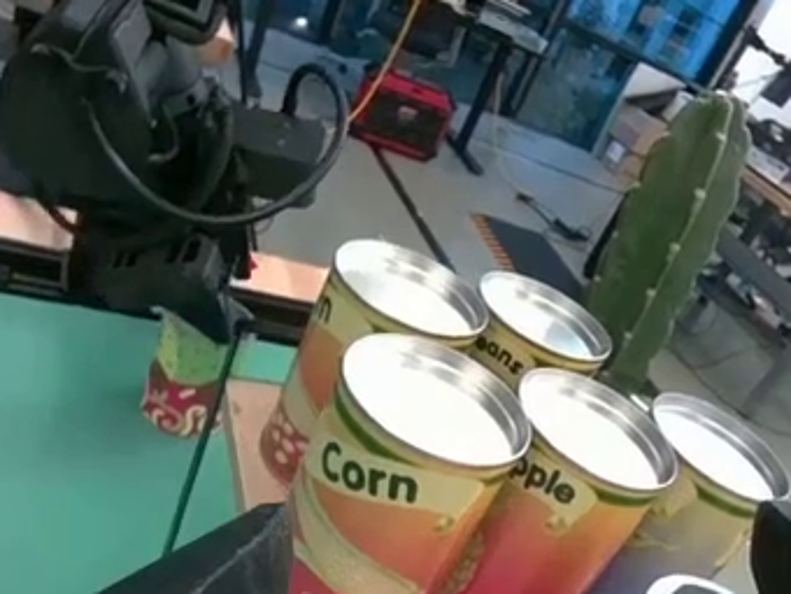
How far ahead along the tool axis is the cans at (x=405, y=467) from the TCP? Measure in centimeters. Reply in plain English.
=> Depth-wise, along the approach, the cans at (x=405, y=467) lies in front of the fingers by 11.2 centimeters.
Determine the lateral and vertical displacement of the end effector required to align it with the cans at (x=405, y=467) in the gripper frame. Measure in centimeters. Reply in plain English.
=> Aligning the claw with the cans at (x=405, y=467) in gripper coordinates takes 3.0 centimeters to the left and 4.0 centimeters down.
